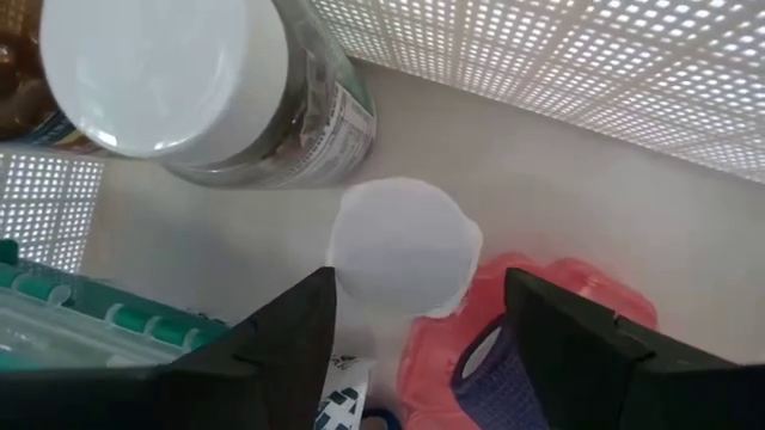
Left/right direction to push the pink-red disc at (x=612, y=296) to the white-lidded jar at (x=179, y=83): left.
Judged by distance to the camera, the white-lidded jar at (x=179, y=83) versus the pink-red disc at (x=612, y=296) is closer.
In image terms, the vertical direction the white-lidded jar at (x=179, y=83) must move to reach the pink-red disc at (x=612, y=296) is down.
